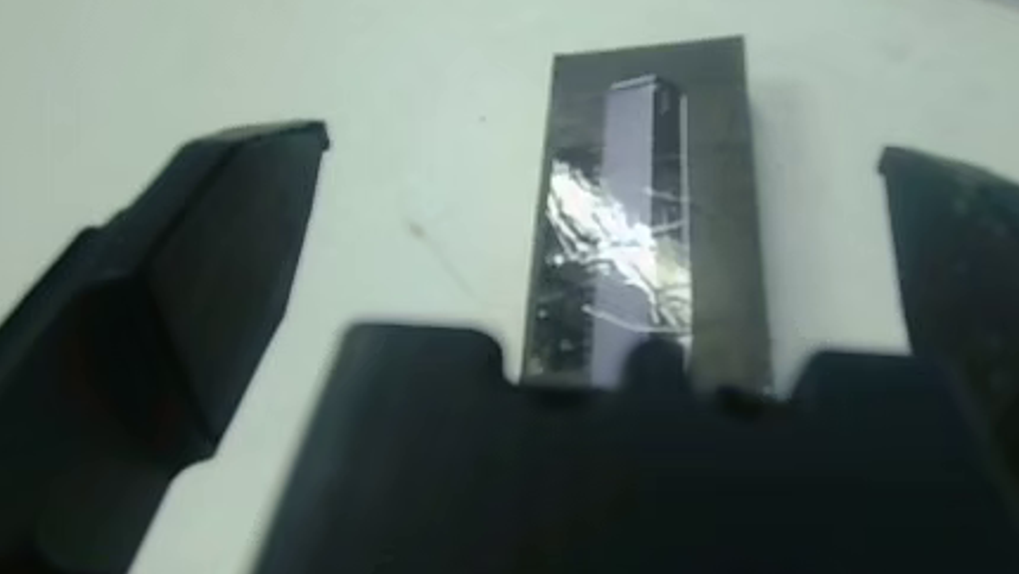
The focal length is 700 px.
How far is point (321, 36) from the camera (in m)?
0.266
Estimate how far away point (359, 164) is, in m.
0.228
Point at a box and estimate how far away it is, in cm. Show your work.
Position in the image: (648, 228)
Edge pixels: (539, 214), (757, 214)
Size in the image = 757 - 539 = 218 px
Real size ≈ 5.2 cm
Depth = focal length * real size / size in the image = 700 * 5.2 / 218 = 16.7 cm
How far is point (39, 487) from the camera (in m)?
0.061
